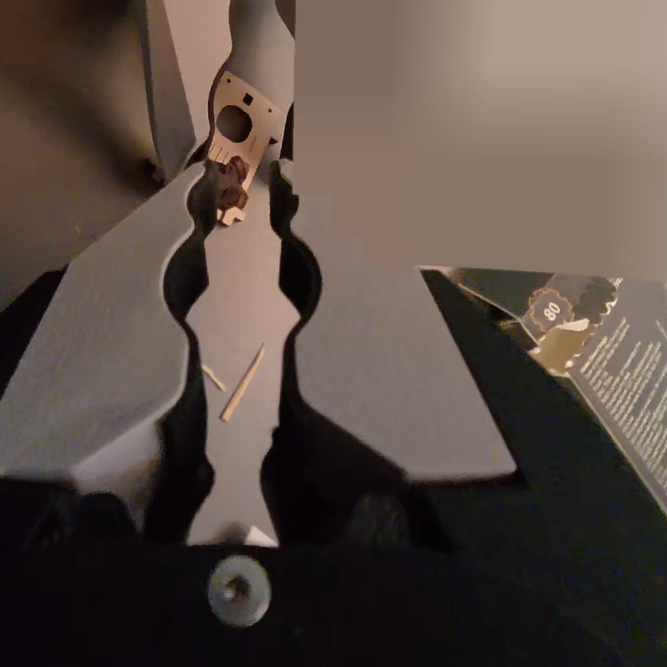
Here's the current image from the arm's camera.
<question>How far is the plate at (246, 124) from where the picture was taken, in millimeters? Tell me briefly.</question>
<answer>The camera sees the plate at (246, 124) at a depth of 177 mm.</answer>
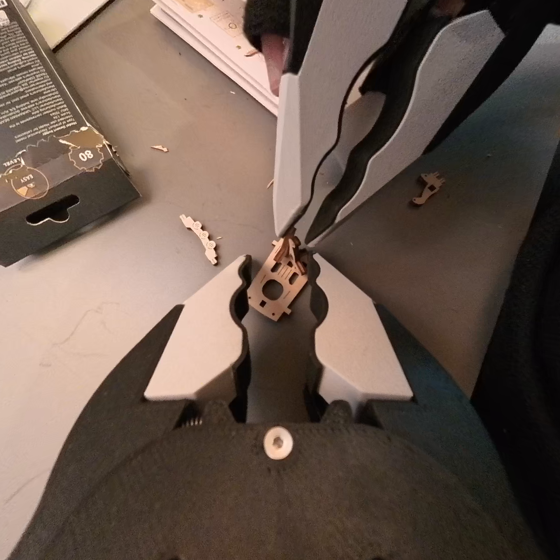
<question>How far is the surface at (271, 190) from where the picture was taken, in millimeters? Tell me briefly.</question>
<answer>The camera sees the surface at (271, 190) at a depth of 170 mm.</answer>
